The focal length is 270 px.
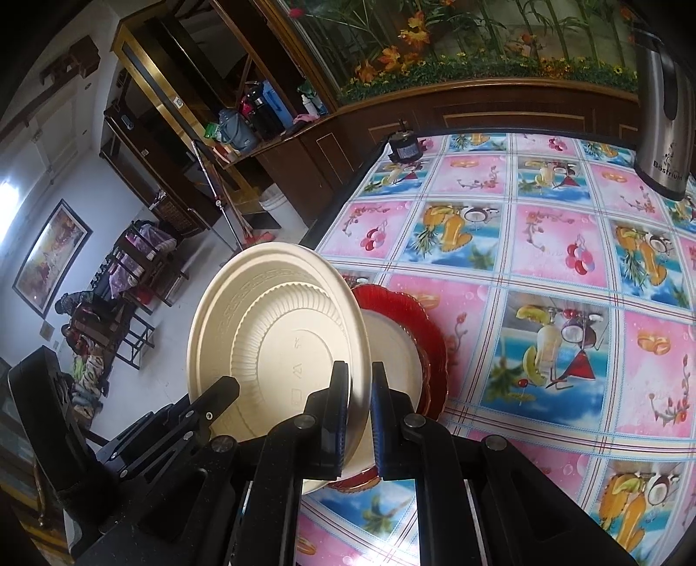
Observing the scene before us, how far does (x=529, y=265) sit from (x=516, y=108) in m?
1.044

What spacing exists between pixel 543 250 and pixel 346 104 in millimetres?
1335

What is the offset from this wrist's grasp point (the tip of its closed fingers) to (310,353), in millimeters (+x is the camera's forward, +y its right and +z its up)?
(43, -30, 1)

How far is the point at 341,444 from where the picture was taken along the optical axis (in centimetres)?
7.6

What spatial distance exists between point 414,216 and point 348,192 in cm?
18.7

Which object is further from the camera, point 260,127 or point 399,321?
point 260,127

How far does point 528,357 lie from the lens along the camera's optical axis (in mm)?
210

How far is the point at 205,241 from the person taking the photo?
3.026m

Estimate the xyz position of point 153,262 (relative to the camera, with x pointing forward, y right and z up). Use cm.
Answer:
(226.4, -217.5, 40.1)

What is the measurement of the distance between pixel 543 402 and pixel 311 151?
1.518 metres

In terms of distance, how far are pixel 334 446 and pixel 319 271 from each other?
0.080m

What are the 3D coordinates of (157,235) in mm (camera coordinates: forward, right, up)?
(2542, -2405, 781)

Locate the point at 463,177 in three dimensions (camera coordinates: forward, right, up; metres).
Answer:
(0.393, 0.182, 0.207)

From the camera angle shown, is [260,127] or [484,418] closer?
[484,418]

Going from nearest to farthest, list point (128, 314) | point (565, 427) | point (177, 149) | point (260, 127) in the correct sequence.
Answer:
1. point (565, 427)
2. point (260, 127)
3. point (128, 314)
4. point (177, 149)

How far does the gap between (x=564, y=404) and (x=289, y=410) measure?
229mm

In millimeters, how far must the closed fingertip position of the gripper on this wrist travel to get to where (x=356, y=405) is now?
23

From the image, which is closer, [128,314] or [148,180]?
[128,314]

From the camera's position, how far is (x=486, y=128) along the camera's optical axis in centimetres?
44.3

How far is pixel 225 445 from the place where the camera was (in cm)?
6.8

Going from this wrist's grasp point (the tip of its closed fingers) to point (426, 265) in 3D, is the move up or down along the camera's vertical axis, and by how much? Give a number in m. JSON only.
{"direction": "up", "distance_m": 0.079}

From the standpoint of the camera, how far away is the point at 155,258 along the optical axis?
229.0cm

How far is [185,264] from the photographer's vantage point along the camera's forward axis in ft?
9.726

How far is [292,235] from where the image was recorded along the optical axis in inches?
78.40

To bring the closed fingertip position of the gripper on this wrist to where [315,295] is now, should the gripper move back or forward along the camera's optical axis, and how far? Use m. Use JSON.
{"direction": "forward", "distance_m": 0.042}

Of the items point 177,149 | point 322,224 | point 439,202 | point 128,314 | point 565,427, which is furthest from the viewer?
point 177,149

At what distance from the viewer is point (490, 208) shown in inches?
12.94
